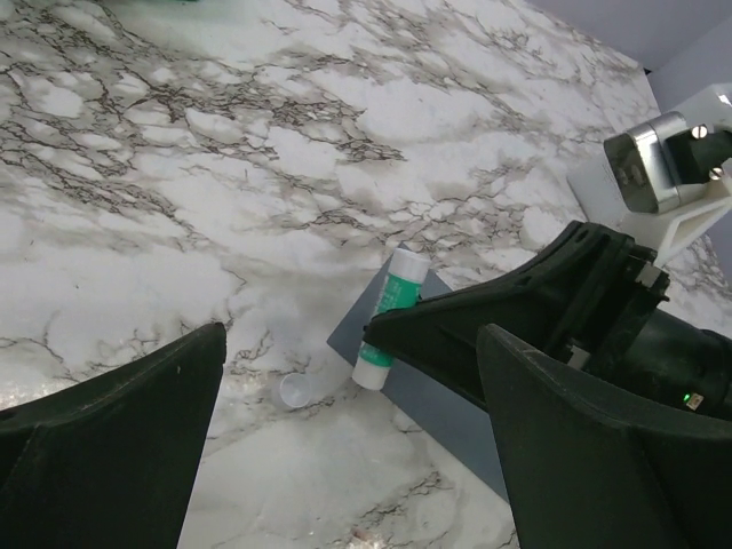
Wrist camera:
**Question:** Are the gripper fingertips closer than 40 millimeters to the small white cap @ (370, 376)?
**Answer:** No.

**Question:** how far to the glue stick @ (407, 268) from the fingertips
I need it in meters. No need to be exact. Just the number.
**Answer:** 0.08

